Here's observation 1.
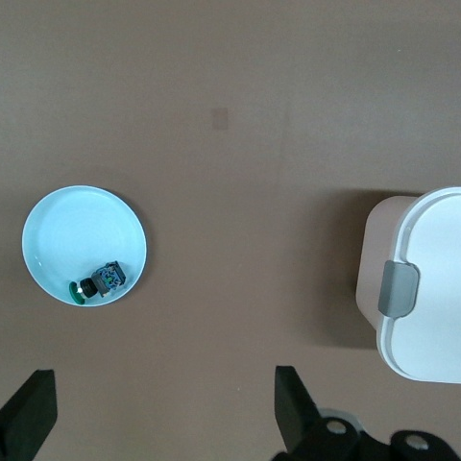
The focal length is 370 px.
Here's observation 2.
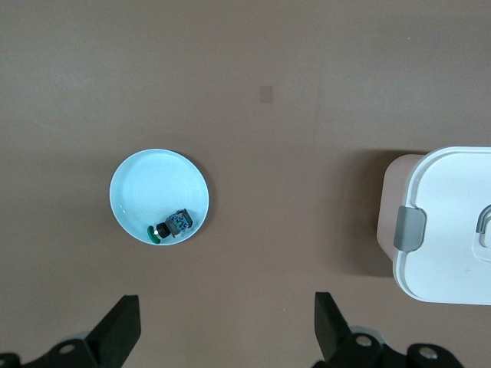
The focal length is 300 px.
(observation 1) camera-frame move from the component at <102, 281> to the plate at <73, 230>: 0.047 meters left, 0.075 meters up and 0.015 meters forward
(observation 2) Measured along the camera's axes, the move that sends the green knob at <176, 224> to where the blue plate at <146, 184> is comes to 0.062 meters left, 0.072 meters up and 0.015 meters forward.
